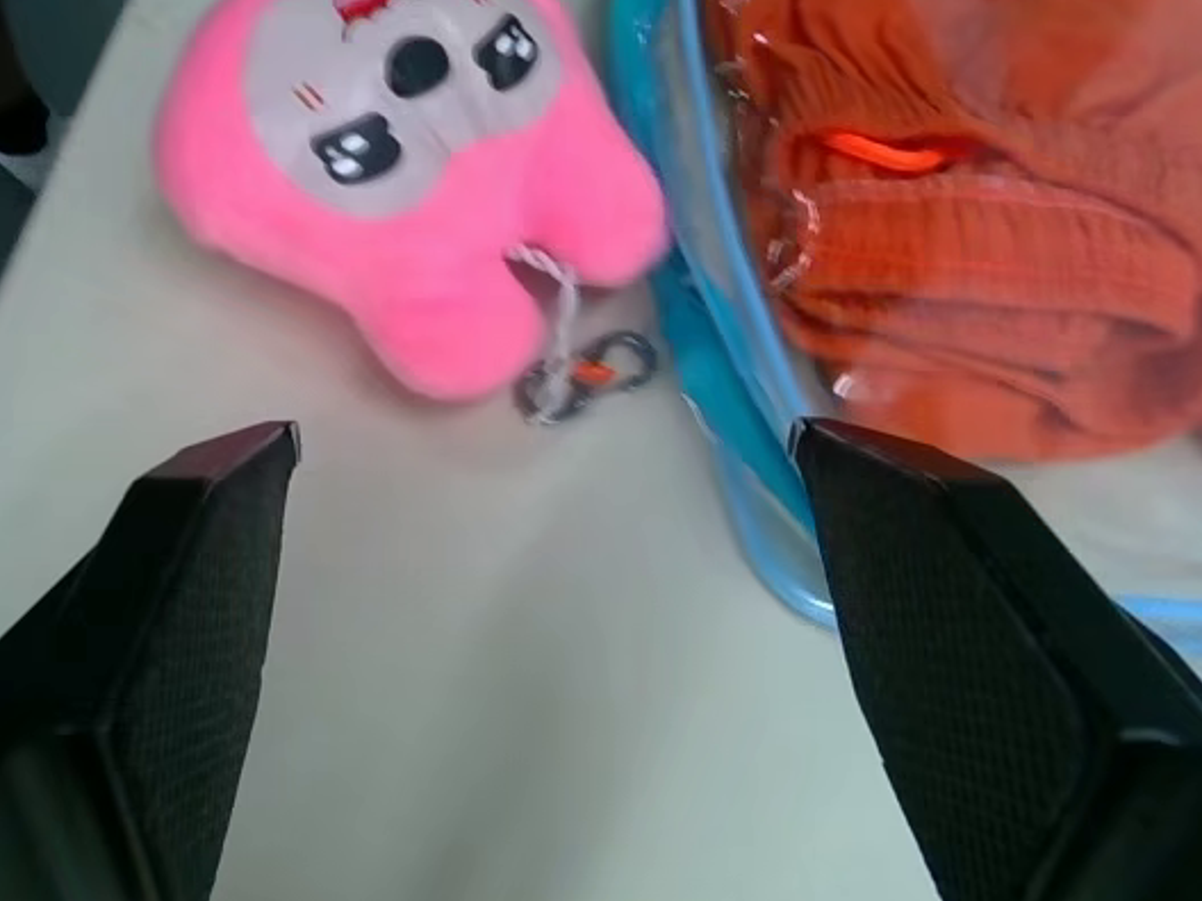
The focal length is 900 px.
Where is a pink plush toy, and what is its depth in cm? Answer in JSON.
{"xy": [388, 126], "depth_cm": 17.1}
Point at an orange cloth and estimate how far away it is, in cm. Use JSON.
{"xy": [1000, 303], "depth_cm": 18.5}
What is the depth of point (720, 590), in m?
0.176
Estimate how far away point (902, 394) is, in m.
0.189
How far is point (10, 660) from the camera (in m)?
0.061
